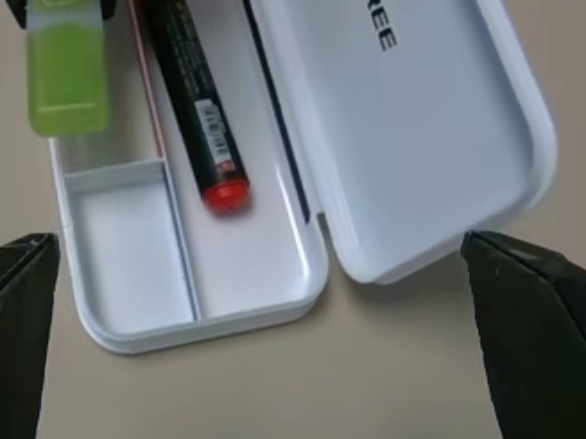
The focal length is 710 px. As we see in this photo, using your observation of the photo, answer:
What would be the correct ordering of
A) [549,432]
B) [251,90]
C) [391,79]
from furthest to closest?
[251,90], [391,79], [549,432]

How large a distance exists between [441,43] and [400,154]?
0.035m

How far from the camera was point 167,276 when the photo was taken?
9.48 inches

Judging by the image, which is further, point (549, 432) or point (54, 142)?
point (54, 142)

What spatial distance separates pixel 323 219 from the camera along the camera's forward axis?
0.837 feet

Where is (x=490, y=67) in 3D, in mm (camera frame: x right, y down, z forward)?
(50, -39, 188)

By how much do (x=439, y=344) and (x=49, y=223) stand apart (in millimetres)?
145

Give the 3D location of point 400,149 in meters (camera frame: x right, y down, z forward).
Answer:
(0.032, -0.021, 0.221)

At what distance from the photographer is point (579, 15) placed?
324 mm

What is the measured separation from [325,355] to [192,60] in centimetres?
11.6

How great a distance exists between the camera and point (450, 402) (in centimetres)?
25.1

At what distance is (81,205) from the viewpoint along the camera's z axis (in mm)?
244

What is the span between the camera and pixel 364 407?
0.244 m

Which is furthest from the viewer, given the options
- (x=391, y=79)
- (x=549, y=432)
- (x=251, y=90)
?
(x=251, y=90)

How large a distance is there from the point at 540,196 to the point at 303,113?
10.3 centimetres

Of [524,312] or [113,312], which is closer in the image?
[524,312]

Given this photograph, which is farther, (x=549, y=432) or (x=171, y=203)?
(x=171, y=203)

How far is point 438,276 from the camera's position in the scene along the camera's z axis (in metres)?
0.267

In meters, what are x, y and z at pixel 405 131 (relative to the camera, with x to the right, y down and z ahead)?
(0.033, -0.027, 0.219)

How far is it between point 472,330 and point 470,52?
0.359 feet

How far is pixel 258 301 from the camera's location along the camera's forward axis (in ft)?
0.798

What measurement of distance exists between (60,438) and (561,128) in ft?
0.744

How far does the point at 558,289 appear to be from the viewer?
0.329 ft
